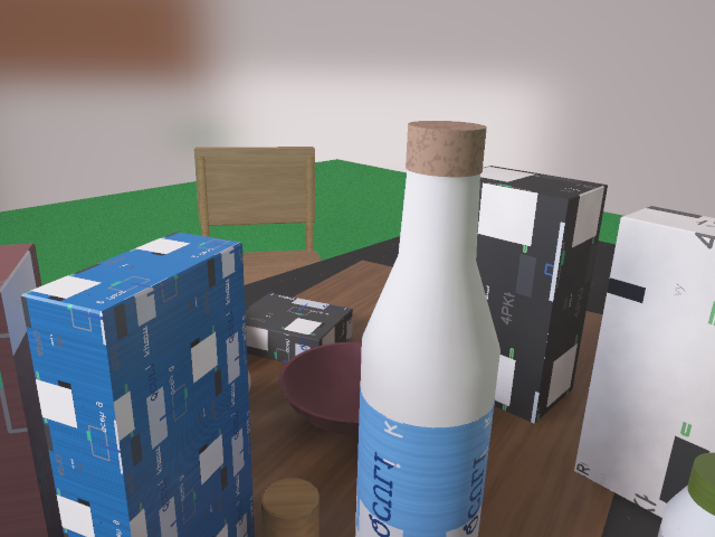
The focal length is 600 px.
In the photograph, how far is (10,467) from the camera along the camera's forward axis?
0.27m

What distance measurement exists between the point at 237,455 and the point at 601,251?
0.69 metres

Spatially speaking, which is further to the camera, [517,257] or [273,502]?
[517,257]

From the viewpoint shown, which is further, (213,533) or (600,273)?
(600,273)

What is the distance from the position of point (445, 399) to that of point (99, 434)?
0.424ft

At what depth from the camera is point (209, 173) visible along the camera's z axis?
210.3 centimetres

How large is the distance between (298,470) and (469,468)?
0.542 ft

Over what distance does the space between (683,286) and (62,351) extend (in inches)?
11.72

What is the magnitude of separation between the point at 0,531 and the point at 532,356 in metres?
0.33

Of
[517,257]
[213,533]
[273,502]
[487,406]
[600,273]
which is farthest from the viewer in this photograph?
[600,273]

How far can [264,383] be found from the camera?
0.49 meters

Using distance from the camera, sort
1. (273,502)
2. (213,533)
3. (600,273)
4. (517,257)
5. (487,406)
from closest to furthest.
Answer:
(487,406)
(213,533)
(273,502)
(517,257)
(600,273)

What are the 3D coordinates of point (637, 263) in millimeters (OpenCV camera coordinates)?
(156, -3, 334)

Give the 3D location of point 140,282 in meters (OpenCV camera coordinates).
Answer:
(-0.079, 0.005, 0.219)

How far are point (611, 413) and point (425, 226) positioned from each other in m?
0.21

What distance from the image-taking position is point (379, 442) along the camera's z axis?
0.840 feet

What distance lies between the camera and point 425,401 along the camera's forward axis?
239 millimetres

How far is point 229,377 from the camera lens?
10.82 inches

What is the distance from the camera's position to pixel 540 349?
0.43 meters

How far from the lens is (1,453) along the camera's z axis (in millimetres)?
263

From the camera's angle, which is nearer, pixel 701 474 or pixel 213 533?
pixel 701 474

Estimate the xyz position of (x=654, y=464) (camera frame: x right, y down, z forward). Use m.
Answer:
(0.175, 0.115, 0.354)

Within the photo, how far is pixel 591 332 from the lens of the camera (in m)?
0.59
